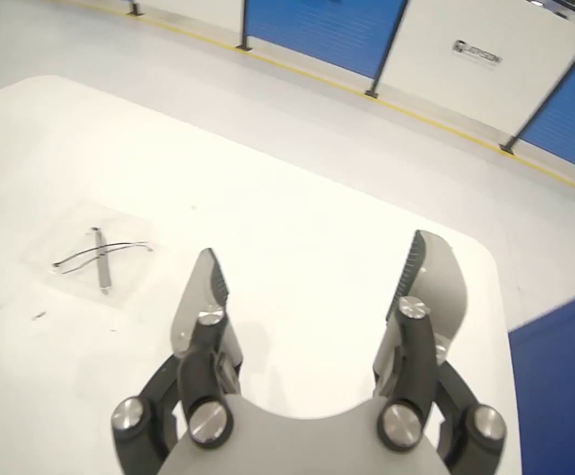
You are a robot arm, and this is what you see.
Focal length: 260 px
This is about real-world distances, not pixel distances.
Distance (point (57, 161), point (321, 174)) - 1.53 metres.
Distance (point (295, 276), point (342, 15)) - 2.98 metres.
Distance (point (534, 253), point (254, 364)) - 2.09 metres.
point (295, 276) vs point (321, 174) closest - Point (295, 276).
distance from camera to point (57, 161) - 0.40 metres.
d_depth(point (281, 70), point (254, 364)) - 2.55 metres.
